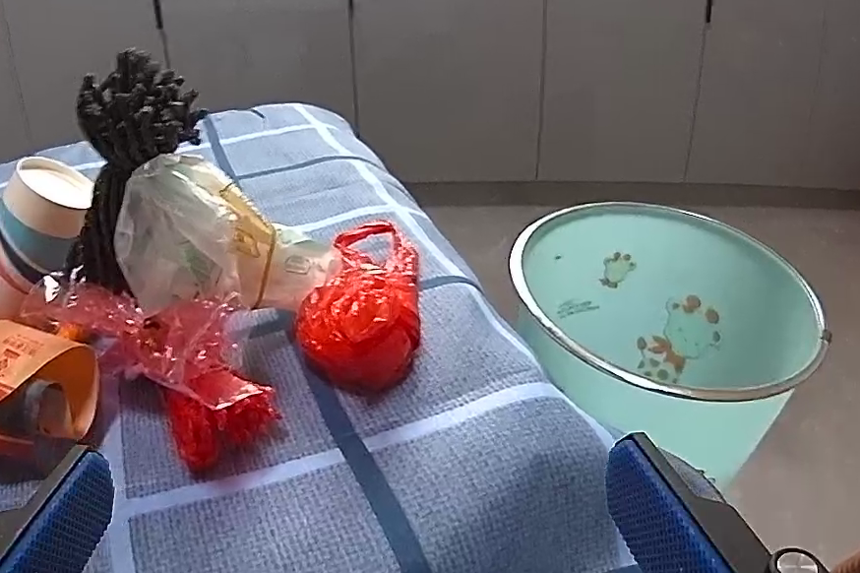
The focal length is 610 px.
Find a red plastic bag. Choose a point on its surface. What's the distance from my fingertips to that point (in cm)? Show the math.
Where the fingertips would meet: pixel (357, 441), depth ≈ 12.9 cm
Red plastic bag: pixel (357, 327), depth ≈ 25.4 cm
Ahead = object depth − fingertip depth = 25.4 − 12.9 = 12.5 cm
Right of the fingertips ≈ 0.1 cm
Down from the fingertips ≈ -1.4 cm
Distance = √(ahead² + right² + down²) = √(12.5² + 0.1² + (-1.4)²) = 12.6 cm
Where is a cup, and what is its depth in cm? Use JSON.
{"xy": [40, 212], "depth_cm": 28.0}
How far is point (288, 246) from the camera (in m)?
0.300
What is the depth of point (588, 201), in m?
1.425
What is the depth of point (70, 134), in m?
1.388
